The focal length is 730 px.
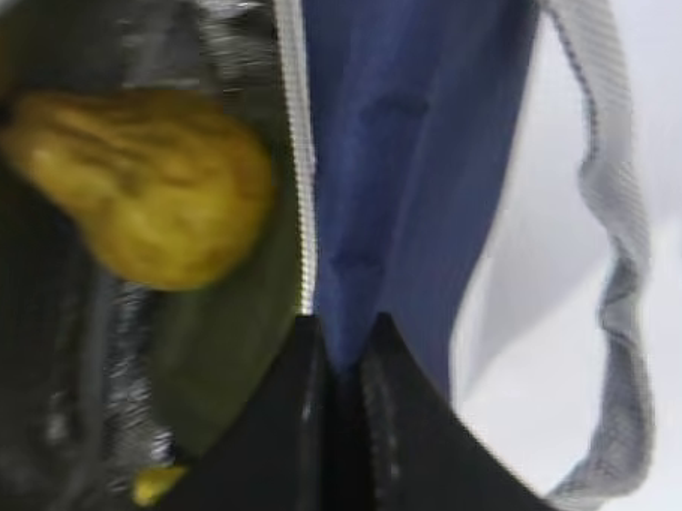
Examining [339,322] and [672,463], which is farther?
[672,463]

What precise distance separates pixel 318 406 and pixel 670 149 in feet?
0.746

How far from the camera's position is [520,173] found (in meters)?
0.301

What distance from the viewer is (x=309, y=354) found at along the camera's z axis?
0.101 metres

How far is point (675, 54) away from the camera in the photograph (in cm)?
27.5

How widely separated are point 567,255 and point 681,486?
0.287 ft

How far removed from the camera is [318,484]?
0.261ft

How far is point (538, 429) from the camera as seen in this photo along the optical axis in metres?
0.281

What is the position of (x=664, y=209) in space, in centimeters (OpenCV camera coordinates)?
(11.8, -1.7, 26.9)

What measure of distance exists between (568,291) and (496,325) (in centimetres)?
3.2

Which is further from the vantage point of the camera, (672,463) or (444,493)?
(672,463)

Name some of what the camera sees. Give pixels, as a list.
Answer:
- pear (141, 206)

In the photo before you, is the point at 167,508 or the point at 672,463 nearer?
the point at 167,508

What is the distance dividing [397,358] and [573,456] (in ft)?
0.651

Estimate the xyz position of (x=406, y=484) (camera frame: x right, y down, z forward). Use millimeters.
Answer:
(6, 22, 74)

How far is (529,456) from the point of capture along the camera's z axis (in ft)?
0.923

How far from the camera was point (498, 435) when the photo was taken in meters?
0.289

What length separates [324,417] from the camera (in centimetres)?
9.4
